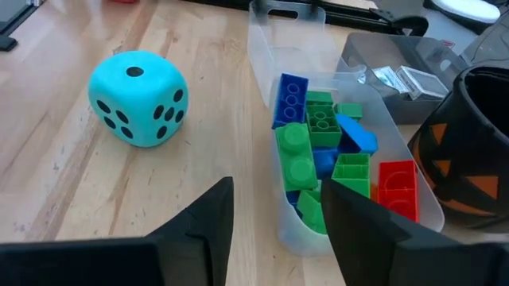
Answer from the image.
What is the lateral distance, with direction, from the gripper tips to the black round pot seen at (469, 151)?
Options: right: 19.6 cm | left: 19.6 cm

right: 19.6 cm

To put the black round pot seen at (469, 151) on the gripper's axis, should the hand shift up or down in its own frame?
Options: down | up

down

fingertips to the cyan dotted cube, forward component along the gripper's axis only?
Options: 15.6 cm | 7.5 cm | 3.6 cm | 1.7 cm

15.6 cm

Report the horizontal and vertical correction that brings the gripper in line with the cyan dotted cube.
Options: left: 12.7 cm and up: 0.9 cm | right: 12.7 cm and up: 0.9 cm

left: 12.7 cm and up: 0.9 cm

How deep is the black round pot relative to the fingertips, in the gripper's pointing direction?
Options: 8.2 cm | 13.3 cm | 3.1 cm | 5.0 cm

13.3 cm

